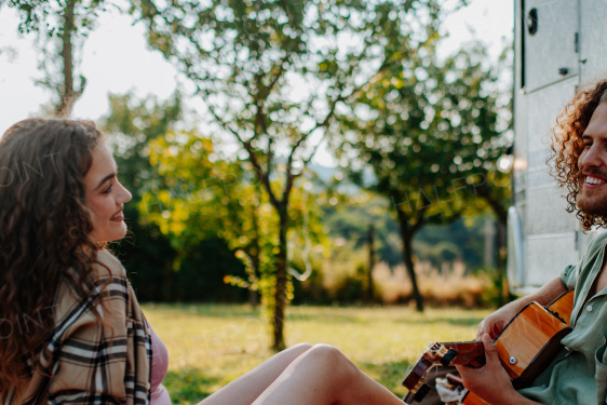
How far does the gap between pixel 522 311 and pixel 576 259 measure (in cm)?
121

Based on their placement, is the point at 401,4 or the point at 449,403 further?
the point at 401,4

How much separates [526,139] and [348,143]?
16313mm

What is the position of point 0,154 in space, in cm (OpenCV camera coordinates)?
(-78, -12, 232)

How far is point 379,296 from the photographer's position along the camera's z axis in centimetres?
1933

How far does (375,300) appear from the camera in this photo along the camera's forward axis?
19.3m

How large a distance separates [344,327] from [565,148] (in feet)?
31.5

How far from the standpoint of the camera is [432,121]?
71.3ft

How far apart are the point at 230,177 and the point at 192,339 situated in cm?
207

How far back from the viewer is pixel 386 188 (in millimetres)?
21718

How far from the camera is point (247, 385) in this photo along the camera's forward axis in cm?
289

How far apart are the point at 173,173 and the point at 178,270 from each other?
7.64 m

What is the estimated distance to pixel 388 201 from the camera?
22181 mm

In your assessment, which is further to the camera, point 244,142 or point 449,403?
point 244,142

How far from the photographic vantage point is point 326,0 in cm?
850

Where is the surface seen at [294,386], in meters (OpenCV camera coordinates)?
(-0.03, 0.57, 2.60)

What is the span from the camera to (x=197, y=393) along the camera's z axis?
19.7ft

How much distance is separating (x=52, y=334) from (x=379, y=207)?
21409 millimetres

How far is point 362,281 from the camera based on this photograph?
19.4 meters

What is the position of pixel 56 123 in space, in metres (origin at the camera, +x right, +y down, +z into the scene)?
(-0.65, -0.20, 2.36)

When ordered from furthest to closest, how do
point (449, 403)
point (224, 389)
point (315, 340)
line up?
point (315, 340)
point (449, 403)
point (224, 389)

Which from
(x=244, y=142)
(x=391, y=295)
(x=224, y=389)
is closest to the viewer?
(x=224, y=389)
